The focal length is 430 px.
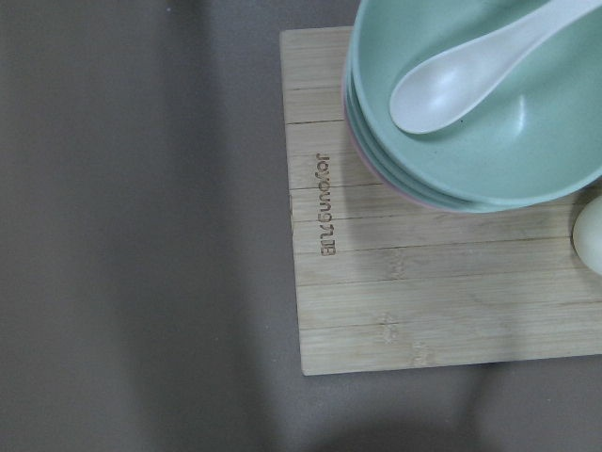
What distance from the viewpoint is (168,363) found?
0.313 meters

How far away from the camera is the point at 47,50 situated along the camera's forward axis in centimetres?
30.4

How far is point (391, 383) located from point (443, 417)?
4.6 centimetres

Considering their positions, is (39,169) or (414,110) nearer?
(414,110)

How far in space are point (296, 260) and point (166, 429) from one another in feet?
0.515

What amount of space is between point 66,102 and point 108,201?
0.246 feet

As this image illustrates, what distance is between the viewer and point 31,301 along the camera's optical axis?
1.021ft

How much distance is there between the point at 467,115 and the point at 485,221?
9.0 centimetres

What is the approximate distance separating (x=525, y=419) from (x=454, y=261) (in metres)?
0.131

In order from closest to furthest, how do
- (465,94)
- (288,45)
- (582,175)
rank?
(582,175) < (465,94) < (288,45)

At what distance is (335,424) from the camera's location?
315 mm

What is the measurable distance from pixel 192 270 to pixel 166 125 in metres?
0.104

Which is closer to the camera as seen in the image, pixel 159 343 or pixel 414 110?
pixel 414 110

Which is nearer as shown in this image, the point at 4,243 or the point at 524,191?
the point at 524,191

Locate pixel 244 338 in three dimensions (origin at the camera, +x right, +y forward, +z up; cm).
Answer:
(-4.2, 31.2, -8.2)

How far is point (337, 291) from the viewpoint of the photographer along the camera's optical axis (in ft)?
0.988

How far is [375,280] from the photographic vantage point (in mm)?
301

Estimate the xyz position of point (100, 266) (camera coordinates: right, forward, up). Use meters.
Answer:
(-0.144, 0.310, -0.029)

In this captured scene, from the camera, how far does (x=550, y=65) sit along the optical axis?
0.231 m

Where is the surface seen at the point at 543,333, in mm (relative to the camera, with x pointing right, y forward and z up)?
(169, 304, -76)

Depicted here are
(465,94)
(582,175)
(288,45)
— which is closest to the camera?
(582,175)

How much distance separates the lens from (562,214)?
0.300m

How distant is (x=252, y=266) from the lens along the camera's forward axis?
12.18 inches
